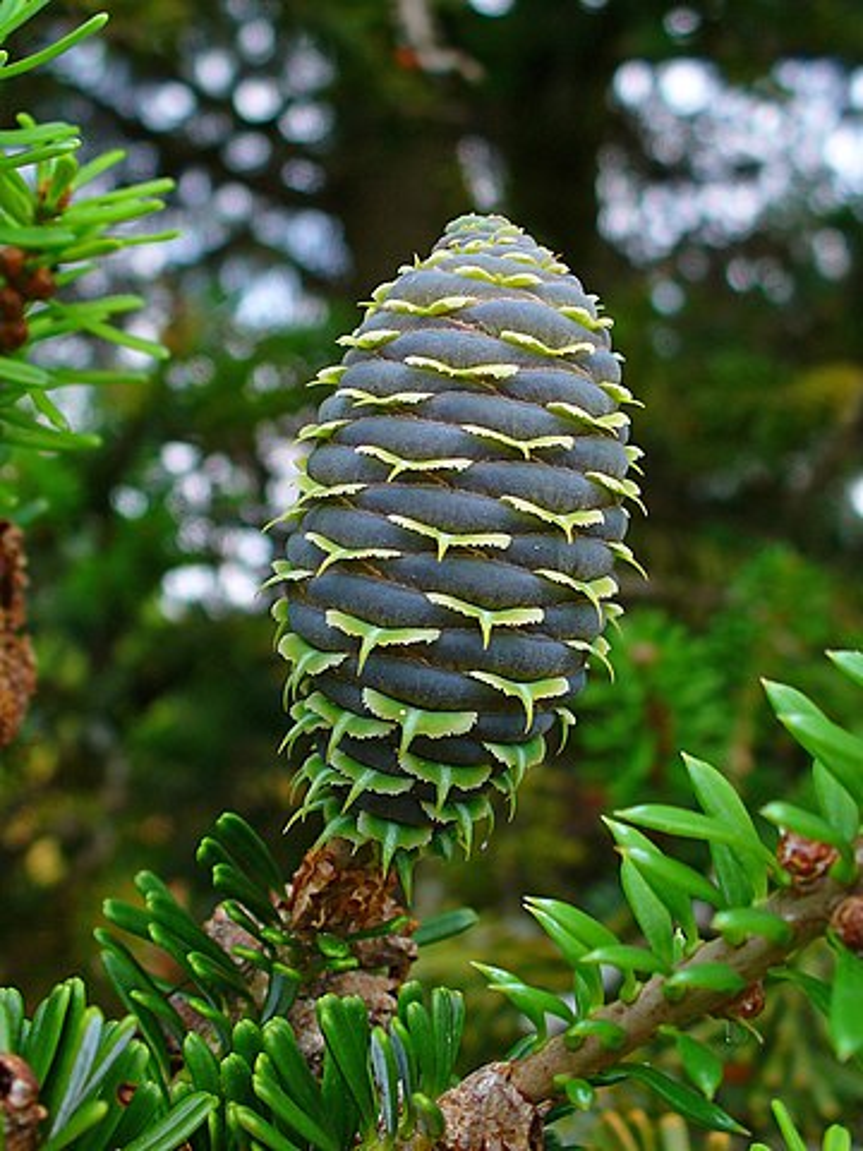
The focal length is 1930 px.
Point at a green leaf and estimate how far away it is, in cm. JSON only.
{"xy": [674, 1097], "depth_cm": 17.2}
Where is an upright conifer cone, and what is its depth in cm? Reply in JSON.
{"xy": [454, 538], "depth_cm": 17.9}
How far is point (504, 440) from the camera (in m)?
0.18
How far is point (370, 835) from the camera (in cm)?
18.5
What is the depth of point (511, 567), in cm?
18.1
